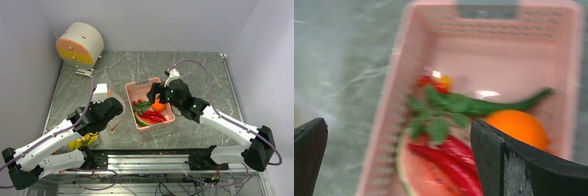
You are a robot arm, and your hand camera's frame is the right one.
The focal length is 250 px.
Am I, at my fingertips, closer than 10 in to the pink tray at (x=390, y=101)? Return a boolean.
true
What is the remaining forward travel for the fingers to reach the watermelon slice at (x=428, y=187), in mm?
Around 28 mm to go.
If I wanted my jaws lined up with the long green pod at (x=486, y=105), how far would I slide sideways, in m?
That's 0.105 m to the right.
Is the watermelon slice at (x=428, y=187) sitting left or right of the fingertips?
From what I can see, right.
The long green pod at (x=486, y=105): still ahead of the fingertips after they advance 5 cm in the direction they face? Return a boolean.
true
